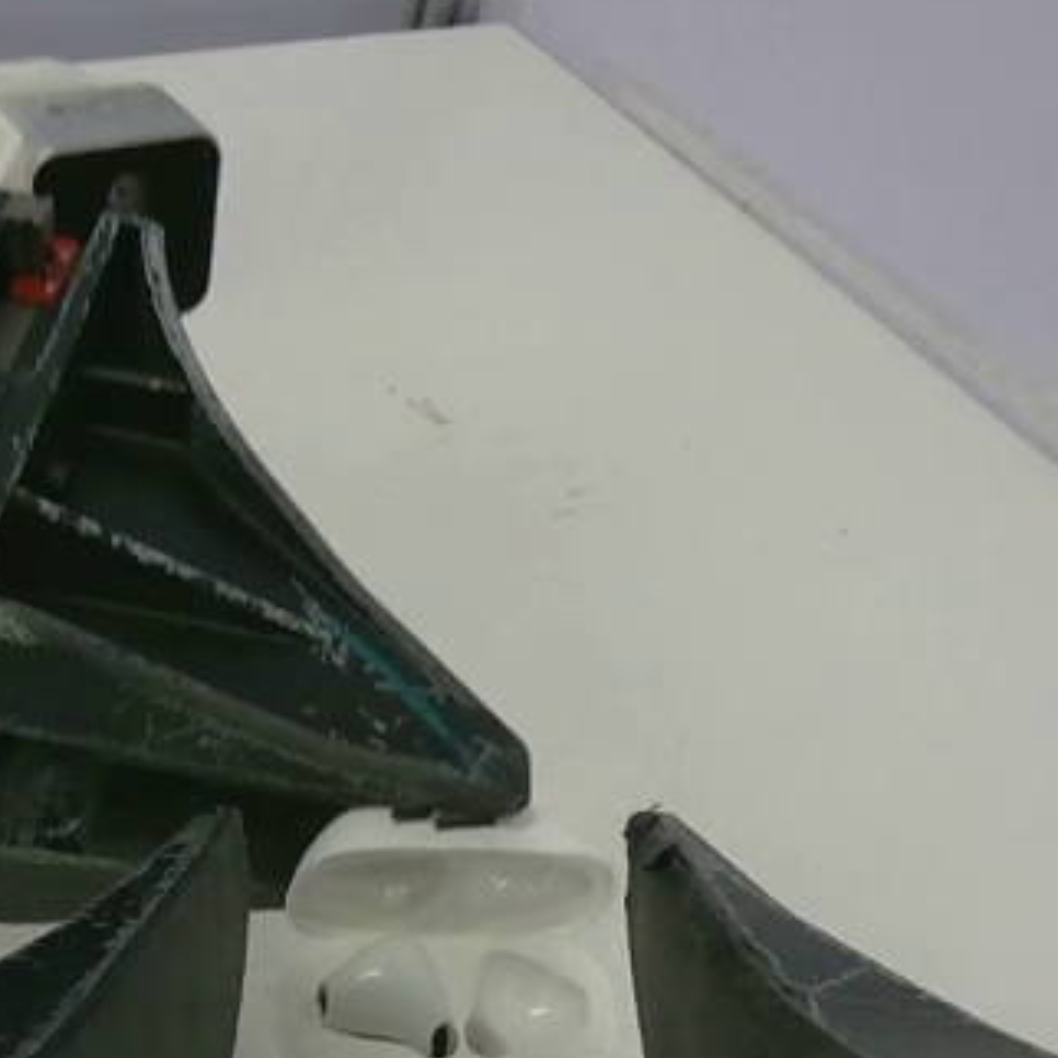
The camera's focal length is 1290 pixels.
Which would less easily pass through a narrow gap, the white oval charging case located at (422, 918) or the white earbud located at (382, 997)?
the white oval charging case
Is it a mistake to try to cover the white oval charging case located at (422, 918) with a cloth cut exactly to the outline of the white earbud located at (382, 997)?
yes
